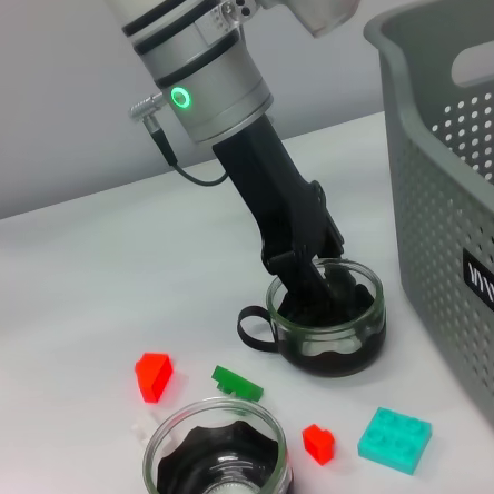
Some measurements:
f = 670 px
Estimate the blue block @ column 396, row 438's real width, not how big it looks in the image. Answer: 1.3 in
